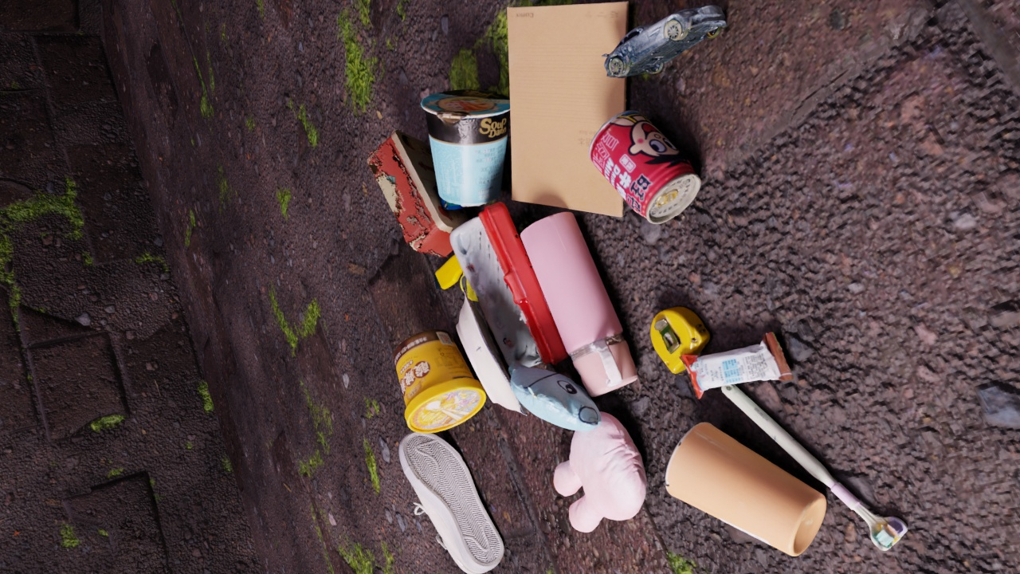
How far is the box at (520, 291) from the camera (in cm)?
89.3
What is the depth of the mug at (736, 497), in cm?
66.0
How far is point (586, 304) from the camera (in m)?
0.758
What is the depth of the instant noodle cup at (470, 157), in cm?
89.4
